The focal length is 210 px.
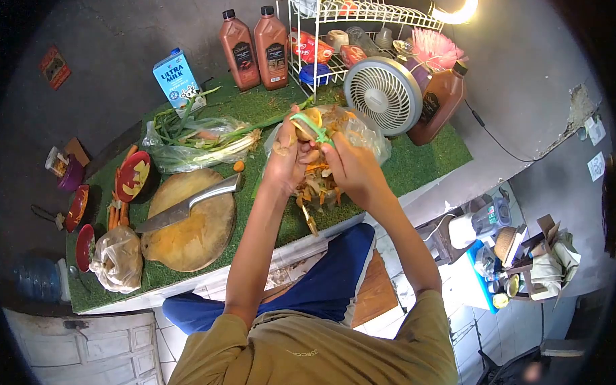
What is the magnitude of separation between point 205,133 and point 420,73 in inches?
23.53

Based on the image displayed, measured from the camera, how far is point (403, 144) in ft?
1.617

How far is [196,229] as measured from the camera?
0.377m

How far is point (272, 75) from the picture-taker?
49.8cm

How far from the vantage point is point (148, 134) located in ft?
1.303

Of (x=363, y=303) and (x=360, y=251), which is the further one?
(x=363, y=303)

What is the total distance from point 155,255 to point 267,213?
0.994 feet

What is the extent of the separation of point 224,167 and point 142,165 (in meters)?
0.267

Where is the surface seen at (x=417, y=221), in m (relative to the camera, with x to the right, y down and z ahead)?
(0.627, 0.160, 1.056)

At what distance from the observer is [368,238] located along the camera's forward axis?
2.132 ft

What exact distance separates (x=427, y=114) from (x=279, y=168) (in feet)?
1.200

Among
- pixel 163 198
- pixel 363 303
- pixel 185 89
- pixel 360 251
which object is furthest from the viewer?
pixel 363 303

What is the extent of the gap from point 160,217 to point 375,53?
29.02 inches

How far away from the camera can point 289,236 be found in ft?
1.308

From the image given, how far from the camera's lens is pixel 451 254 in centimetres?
91.3

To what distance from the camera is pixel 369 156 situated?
0.970 ft

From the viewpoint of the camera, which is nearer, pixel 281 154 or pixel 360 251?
pixel 281 154

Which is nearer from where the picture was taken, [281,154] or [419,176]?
[281,154]

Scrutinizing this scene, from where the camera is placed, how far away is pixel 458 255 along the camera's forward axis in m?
0.909

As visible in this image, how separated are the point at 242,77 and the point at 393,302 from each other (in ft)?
4.139

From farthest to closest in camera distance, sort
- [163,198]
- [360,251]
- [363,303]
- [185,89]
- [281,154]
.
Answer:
[363,303] → [360,251] → [185,89] → [163,198] → [281,154]

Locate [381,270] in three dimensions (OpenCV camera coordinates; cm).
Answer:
(41.2, 43.1, 104.5)

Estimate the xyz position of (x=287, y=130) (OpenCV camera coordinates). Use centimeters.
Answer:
(-3.0, -9.1, 29.0)
